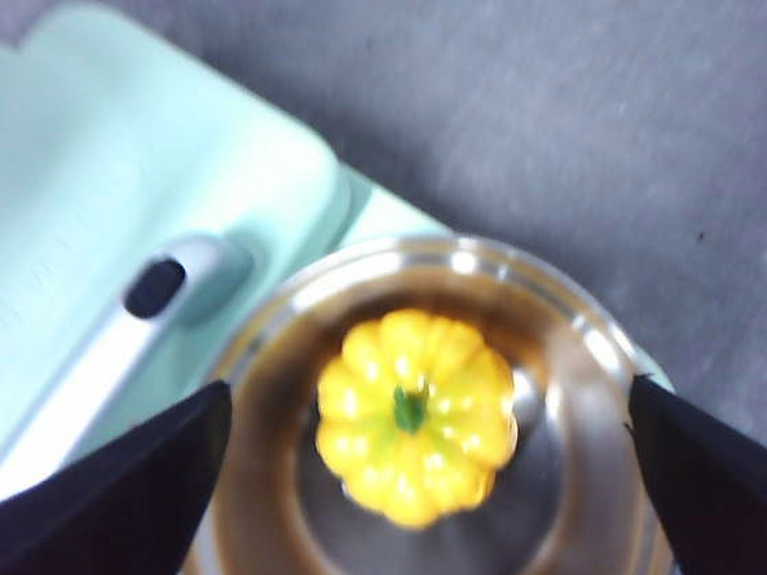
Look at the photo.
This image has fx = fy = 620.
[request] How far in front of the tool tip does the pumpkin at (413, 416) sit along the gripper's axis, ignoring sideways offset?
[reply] The pumpkin at (413, 416) lies ahead of the gripper tips, along the gripper axis, by 8.5 centimeters.
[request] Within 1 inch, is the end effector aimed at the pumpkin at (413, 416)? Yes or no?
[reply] No.
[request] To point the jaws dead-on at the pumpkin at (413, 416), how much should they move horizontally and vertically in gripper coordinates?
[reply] Aligning the claw with the pumpkin at (413, 416) in the gripper's frame takes 0.6 centimeters left and 6.7 centimeters down.
